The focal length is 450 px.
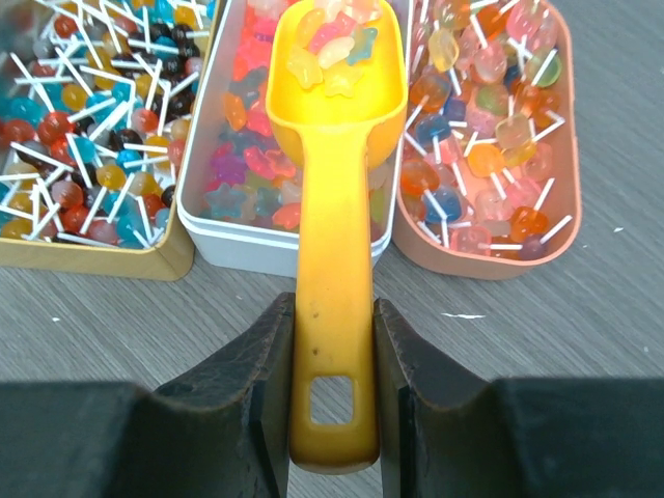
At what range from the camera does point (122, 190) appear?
0.238 meters

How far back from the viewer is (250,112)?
0.877 ft

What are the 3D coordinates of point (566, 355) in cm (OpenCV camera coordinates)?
(13.6, 6.1, 25.3)

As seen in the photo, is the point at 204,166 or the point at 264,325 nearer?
the point at 264,325

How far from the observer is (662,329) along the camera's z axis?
0.263 meters

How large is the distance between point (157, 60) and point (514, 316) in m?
0.262

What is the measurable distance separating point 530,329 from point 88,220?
25.2 cm

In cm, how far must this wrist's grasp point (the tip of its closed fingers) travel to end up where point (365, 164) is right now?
5.0

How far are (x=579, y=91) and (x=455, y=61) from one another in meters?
0.111

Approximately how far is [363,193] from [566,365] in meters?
0.184

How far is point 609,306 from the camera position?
0.265 meters

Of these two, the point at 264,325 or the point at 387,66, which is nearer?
the point at 264,325

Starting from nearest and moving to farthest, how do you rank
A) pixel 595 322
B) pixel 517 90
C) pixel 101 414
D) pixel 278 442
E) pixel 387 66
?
pixel 101 414
pixel 278 442
pixel 387 66
pixel 595 322
pixel 517 90

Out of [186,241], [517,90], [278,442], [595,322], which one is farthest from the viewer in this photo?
[517,90]

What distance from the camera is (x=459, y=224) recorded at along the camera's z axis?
0.813 feet

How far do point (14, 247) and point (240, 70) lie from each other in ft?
0.502

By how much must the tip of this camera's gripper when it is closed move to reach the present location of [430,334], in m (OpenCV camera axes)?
(0.054, 0.028, 0.102)

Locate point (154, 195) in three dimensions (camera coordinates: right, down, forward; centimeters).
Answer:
(-9.8, -2.9, 25.0)

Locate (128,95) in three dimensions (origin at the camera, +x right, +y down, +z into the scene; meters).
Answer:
(-0.120, -0.091, 0.269)

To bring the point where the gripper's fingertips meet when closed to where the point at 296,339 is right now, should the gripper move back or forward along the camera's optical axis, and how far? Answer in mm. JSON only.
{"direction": "back", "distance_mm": 29}

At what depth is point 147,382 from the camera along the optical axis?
23.2 centimetres

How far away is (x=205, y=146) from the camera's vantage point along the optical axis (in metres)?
0.232

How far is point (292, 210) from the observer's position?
24.5cm

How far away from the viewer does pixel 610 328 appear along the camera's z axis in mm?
261

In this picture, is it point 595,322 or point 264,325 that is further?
point 595,322

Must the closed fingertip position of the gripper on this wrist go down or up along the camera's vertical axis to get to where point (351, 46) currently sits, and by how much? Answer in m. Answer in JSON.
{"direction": "up", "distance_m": 0.101}

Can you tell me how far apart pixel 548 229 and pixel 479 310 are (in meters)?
0.060
